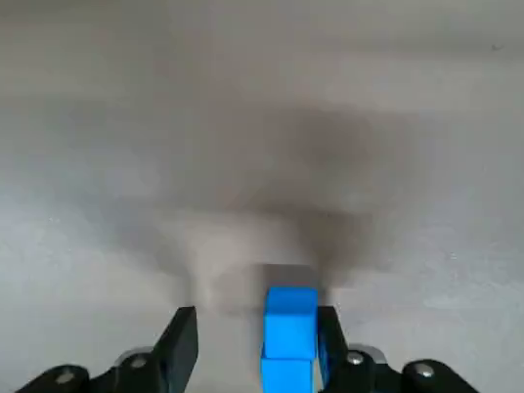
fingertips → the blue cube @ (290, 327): 2.4 centimeters
